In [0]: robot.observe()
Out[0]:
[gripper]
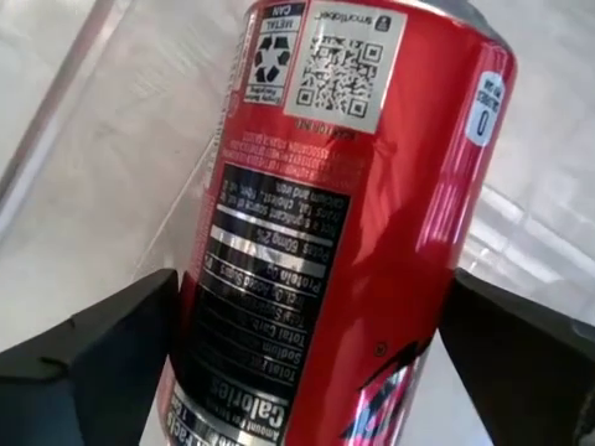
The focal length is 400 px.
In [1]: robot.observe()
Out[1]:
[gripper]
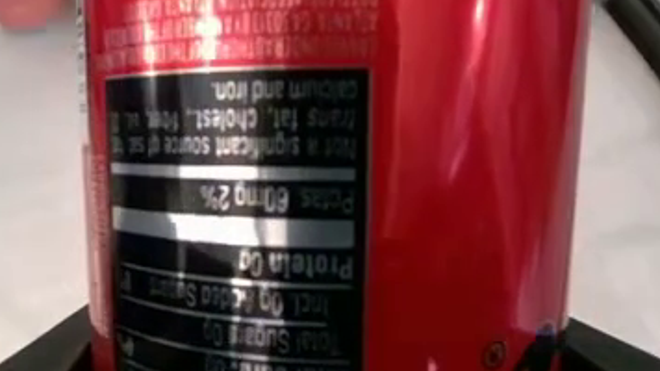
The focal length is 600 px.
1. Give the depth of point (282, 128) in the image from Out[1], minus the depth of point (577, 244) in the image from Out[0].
-9.2 cm.
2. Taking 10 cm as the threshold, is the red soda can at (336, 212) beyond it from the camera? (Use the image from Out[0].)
No.
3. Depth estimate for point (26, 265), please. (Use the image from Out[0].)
Roughly 14.6 cm.
